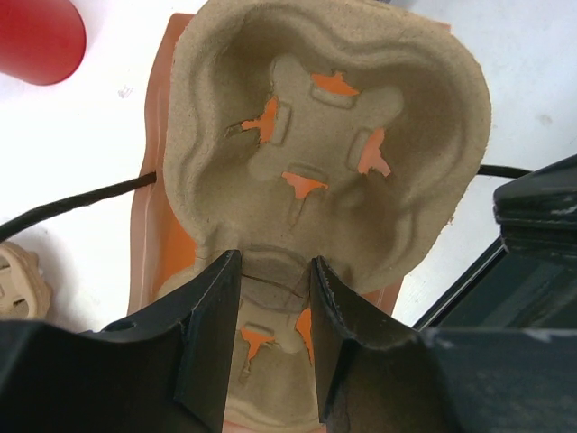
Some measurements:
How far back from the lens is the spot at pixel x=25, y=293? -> 370 mm.
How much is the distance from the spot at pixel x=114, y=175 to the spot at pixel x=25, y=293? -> 156 mm.
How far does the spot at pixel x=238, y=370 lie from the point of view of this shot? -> 200 mm.
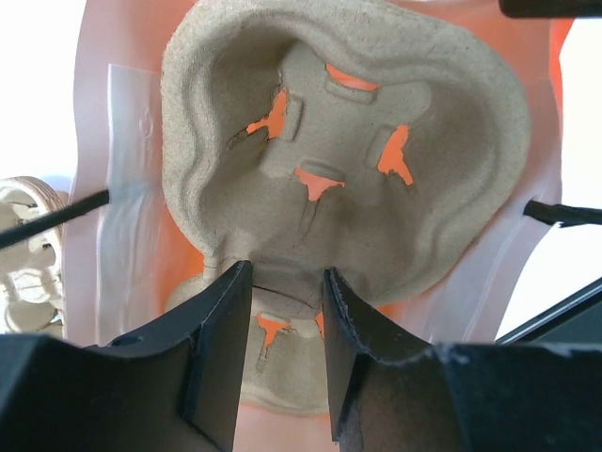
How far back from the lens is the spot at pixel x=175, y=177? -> 129 mm.
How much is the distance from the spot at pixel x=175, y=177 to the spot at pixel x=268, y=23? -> 59 mm.
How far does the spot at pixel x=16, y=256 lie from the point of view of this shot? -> 381 mm.
